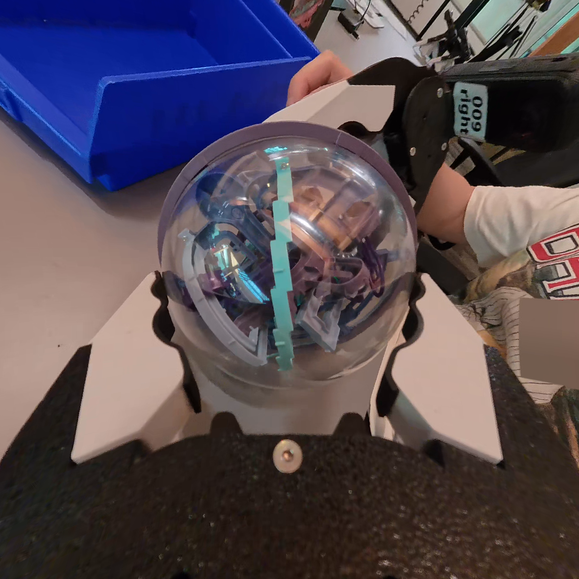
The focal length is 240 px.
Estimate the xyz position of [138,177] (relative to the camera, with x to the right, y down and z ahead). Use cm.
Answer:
(-13.7, -10.2, 22.1)

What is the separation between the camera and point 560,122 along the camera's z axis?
5.20 inches

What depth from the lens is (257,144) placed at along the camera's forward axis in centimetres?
11.8

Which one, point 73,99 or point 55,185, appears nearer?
point 55,185

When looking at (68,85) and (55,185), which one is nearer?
(55,185)

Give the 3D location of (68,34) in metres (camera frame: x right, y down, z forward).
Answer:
(-0.227, -0.261, 0.249)

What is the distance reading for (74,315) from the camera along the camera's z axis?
167mm

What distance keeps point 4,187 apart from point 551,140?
1.179 feet

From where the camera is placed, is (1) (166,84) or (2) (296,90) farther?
(2) (296,90)

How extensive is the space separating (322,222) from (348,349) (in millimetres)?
61

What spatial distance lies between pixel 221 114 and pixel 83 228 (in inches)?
6.37

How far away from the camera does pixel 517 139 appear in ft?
0.516

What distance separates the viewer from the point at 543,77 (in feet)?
0.421

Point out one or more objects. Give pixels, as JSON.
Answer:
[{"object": "clear maze ball", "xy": [286, 250]}]

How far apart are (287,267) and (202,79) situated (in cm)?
18.0

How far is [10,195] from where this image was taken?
0.175 meters

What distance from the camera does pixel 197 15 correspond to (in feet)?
1.086

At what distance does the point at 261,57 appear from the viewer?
1.058ft
